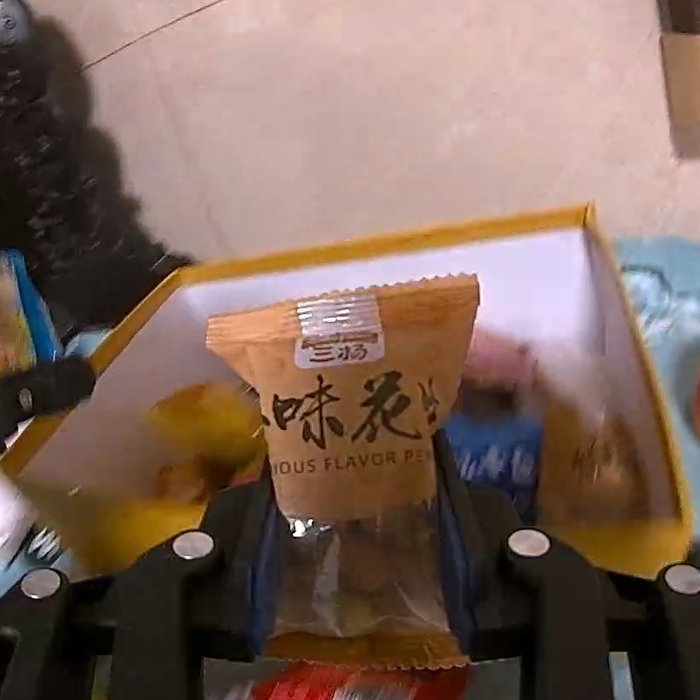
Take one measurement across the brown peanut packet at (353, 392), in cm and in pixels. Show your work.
Physical span ~ 4.4 cm
Edge pixels: (339, 292), (371, 517)
Span in the image = sqrt((371 - 339)**2 + (517 - 292)**2) = 227 px
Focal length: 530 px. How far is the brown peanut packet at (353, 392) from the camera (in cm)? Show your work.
Depth = focal length * physical span / span in the image = 530 * 4.4 / 227 = 10.3 cm
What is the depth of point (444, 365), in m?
0.100
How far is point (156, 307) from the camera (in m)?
0.386
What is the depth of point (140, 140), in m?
0.520
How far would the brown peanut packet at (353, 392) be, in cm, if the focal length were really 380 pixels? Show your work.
Depth = focal length * physical span / span in the image = 380 * 4.4 / 227 = 7.4 cm
